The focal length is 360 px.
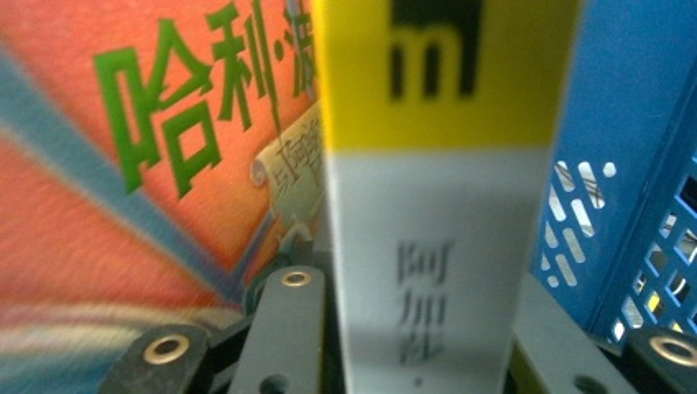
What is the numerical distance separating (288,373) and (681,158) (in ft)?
0.622

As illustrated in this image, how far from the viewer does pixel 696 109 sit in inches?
5.81

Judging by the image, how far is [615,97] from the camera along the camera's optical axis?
159 millimetres

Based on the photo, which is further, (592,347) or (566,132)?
(566,132)

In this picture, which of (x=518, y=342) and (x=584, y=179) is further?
(x=584, y=179)

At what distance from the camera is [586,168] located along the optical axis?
0.584 feet

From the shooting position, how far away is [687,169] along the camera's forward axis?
15.0cm

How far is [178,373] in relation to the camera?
0.178 feet

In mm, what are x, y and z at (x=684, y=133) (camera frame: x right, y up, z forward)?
(145, 28, 153)

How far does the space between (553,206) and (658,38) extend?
85mm

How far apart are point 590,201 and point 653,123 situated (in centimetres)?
4.5

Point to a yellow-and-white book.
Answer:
(436, 197)

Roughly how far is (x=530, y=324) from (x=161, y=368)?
2.45 inches

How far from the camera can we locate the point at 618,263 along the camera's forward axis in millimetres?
198

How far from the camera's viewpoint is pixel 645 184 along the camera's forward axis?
0.175m

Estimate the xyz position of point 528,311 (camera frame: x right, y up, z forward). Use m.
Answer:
(0.034, -0.021, 0.067)

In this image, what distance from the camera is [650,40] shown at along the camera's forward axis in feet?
0.476
